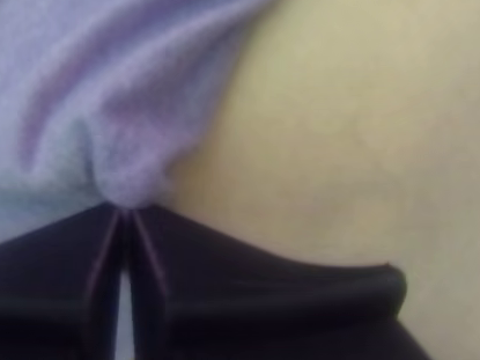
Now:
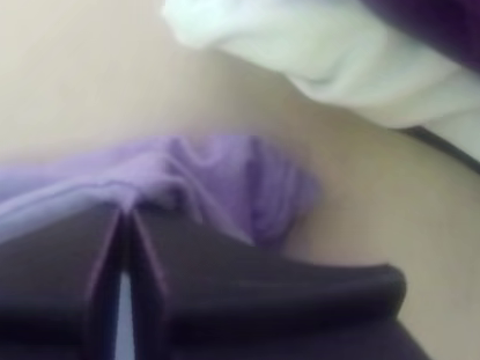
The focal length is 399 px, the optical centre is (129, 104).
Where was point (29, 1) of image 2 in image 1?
out of view
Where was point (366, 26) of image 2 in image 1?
out of view
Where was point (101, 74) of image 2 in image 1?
out of view
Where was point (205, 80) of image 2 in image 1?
out of view
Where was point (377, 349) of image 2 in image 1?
on the gripper
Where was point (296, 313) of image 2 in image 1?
on the gripper
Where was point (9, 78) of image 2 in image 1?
out of view
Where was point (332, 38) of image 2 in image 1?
out of view
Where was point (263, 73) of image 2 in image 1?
out of view
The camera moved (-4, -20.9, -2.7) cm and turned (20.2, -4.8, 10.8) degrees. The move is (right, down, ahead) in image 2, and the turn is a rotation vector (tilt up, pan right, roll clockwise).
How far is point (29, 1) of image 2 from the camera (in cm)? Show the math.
Match in image 1: out of view, so can't triangulate
Estimated depth ≈ 24.7 cm
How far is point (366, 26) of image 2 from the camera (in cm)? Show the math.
Match in image 1: out of view, so can't triangulate
Estimated depth ≈ 12.9 cm
